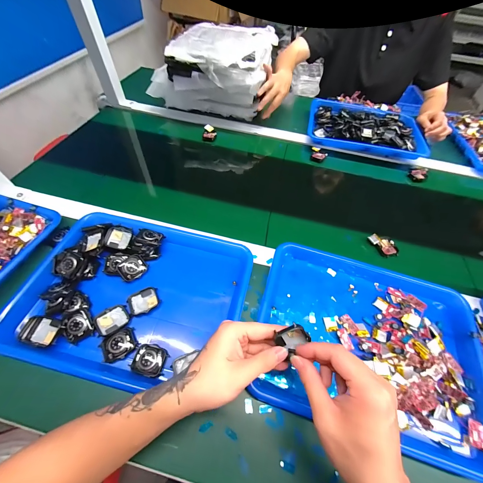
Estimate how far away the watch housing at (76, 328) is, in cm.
32.9
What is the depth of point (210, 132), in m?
0.645
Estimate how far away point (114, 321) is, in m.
0.337
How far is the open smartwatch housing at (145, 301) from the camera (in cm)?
36.3
